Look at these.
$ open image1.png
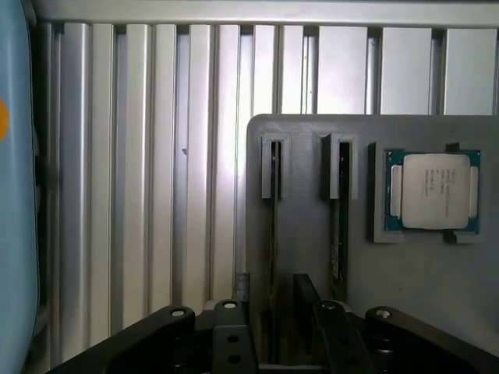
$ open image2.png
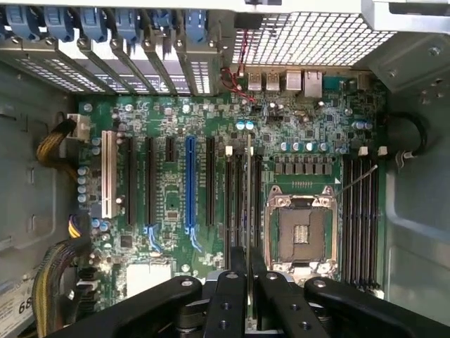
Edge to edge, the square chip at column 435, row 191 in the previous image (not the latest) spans 51 mm.
